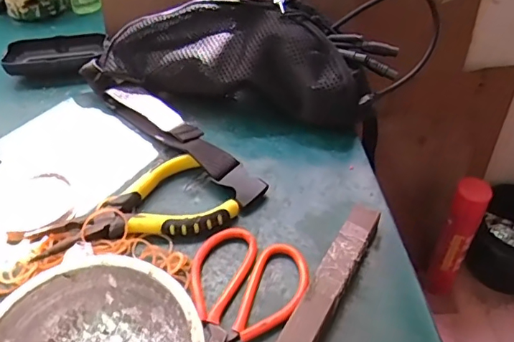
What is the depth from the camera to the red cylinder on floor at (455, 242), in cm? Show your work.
Edges: (479, 178), (437, 294)
Physical size parallel to the image plane ≈ 26.9 cm
Size in pixels = √((479 - 437)² + (294 - 178)²) = 123 px
Focal length ≈ 480 px
Depth = focal length · physical size / size in pixels = 480 · 26.9 / 123 = 105.0 cm
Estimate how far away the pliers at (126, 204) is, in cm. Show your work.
Edges: (32, 235), (241, 204)
Physical size parallel to the image plane ≈ 16.6 cm
Size in pixels = √((241 - 32)² + (235 - 204)²) = 211 px
Depth = focal length · physical size / size in pixels = 480 · 16.6 / 211 = 37.8 cm
